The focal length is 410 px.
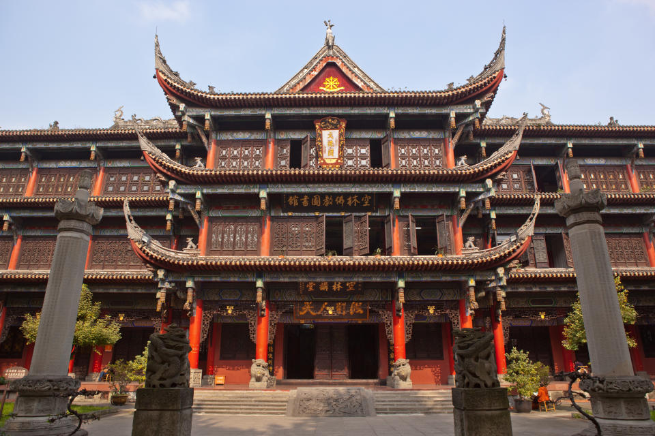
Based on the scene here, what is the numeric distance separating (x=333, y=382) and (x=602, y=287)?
11539 mm

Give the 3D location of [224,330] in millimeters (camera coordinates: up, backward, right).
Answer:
(-4912, -17734, -4494)

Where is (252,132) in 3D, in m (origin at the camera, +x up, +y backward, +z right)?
(3.98, -18.86, -3.51)

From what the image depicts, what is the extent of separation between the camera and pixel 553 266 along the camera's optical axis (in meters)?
18.9

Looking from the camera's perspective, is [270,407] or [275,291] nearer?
[270,407]

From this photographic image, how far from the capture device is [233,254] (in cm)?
1692

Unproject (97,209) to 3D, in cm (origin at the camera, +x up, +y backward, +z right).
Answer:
(18, -852, -483)

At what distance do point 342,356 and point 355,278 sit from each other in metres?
4.02

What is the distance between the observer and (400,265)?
15.2 meters

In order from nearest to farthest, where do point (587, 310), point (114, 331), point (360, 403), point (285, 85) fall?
point (587, 310) → point (360, 403) → point (114, 331) → point (285, 85)

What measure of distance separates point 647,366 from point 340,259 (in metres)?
14.7

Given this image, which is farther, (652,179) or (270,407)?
(652,179)

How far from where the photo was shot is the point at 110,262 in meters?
18.7

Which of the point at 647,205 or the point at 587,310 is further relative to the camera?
the point at 647,205

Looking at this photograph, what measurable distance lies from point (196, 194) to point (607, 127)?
19.0 meters

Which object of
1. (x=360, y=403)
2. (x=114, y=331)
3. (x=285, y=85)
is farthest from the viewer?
(x=285, y=85)

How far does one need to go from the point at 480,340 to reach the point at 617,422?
2.57 metres

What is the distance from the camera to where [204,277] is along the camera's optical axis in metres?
15.7

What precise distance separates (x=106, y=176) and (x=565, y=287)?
859 inches

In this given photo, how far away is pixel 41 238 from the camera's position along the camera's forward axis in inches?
760

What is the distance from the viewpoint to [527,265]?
18.0 m

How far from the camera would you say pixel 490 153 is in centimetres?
2014

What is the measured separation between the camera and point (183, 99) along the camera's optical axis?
18.1 metres
